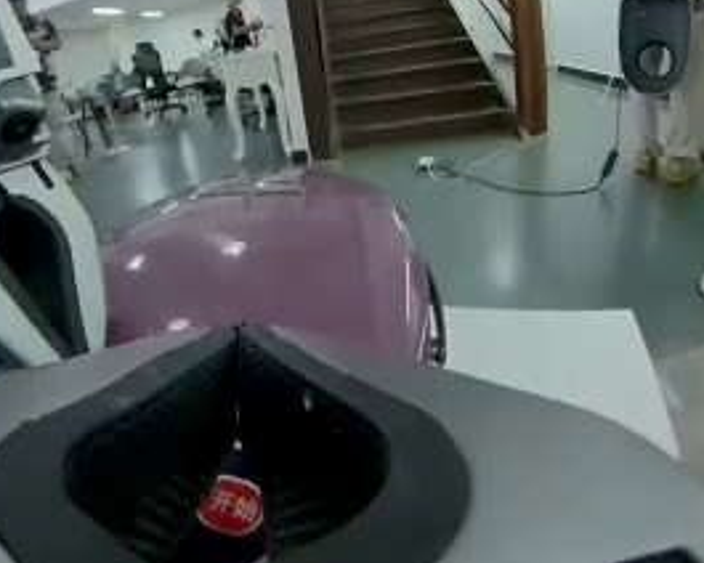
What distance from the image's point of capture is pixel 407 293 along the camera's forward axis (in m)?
0.22

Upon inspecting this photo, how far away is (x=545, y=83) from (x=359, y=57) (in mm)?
1426

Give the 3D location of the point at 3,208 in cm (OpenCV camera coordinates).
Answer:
(-14.8, -2.1, 13.2)

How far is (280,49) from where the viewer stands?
2.12 meters

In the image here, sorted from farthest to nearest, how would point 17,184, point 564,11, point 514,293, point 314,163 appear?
point 564,11, point 314,163, point 514,293, point 17,184

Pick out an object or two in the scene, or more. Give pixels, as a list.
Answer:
- round red button [232,508]

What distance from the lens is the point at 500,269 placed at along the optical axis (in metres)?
1.51

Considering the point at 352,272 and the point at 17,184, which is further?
the point at 352,272

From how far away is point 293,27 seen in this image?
1997mm

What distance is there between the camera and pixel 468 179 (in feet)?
6.78

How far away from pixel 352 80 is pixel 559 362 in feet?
9.21

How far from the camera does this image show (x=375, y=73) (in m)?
2.77

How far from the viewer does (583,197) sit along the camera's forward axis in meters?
1.78

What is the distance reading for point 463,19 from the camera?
111.98 inches

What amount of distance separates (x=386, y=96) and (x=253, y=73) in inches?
38.14

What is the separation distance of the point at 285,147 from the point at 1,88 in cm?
267.9

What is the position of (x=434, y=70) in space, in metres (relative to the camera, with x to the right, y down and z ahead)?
(0.680, -1.498, 2.739)

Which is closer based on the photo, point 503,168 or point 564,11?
point 503,168
